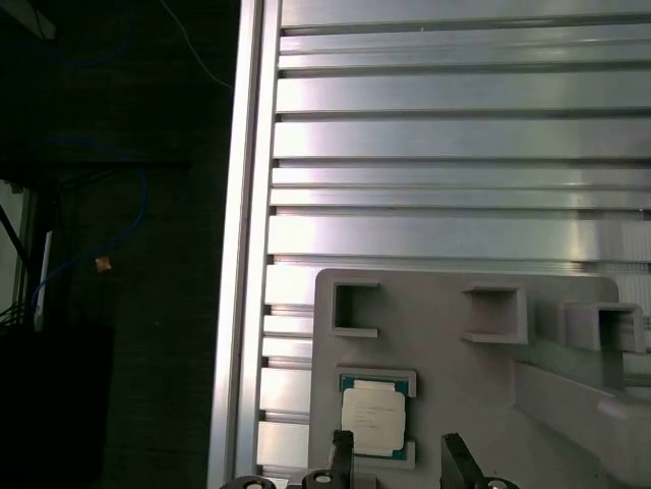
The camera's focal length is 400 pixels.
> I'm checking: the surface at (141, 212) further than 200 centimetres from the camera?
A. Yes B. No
B.
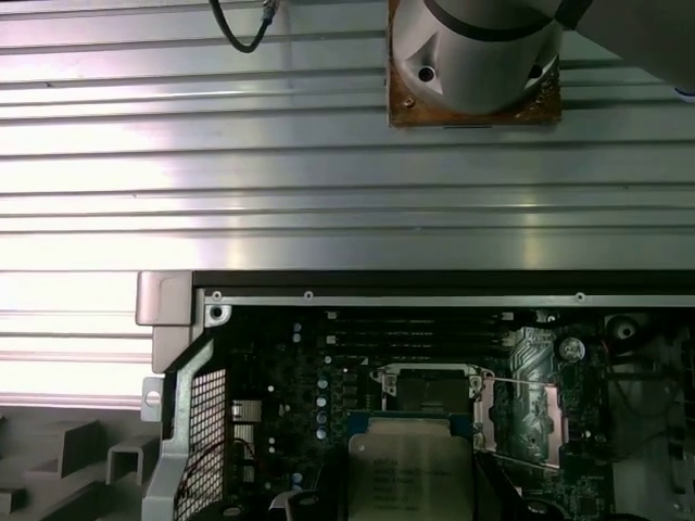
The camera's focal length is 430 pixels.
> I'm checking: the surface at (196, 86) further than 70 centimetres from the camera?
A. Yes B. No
B.
